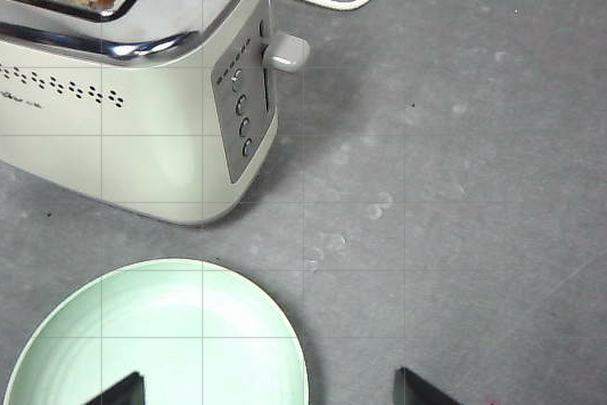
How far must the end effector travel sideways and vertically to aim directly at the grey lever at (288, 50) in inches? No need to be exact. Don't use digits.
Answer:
Right one inch; up three inches
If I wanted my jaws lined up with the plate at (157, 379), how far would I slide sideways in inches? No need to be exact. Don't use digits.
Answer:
Left three inches
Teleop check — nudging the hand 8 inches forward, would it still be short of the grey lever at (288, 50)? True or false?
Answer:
True
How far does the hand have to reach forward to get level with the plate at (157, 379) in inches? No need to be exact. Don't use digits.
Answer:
Eight inches
